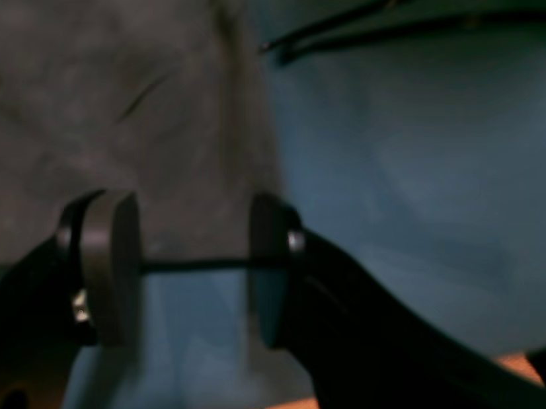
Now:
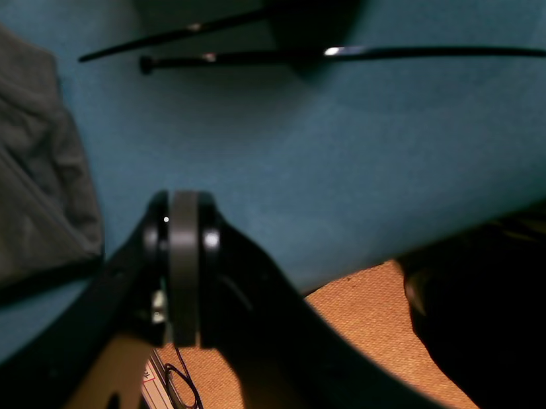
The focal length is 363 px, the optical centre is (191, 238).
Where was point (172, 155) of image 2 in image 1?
[358, 157]
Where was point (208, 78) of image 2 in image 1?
[423, 48]
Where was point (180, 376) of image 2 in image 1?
hidden
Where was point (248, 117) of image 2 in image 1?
[483, 103]
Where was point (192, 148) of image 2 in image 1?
[389, 147]
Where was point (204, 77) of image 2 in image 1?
[416, 47]
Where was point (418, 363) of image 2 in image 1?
hidden
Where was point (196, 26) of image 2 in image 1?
out of view
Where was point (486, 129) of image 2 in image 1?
out of view
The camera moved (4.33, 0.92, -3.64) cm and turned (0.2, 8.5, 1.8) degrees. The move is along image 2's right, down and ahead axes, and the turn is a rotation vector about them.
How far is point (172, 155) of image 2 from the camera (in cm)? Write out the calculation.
Same point in image 1: (358, 157)
Lens distortion: small
Corrected for the turn = (358, 157) rotated by (-0.2, -8.5, -1.8) degrees = (294, 159)
Shift in x = 294 − 172 = 122 px
Pixels from centre = 294 − 191 = 103 px
Depth = (focal length × move right − pixels from centre × move ahead) / shift = (363 × 4.33 − 103 × (-3.64)) / 122 = (1571.79 − (-374.92)) / 122 = 1946.71 / 122 = 16.0 cm
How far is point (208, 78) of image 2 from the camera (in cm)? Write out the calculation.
Same point in image 1: (423, 48)
Lens distortion: small
Corrected for the turn = (423, 48) rotated by (-0.2, -8.5, -1.8) degrees = (348, 58)
Shift in x = 348 − 208 = 140 px
Pixels from centre = 348 − 191 = 157 px
Depth = (focal length × move right − pixels from centre × move ahead) / shift = (363 × 4.33 − 157 × (-3.64)) / 140 = (1571.79 − (-571.48)) / 140 = 2143.27 / 140 = 15.3 cm
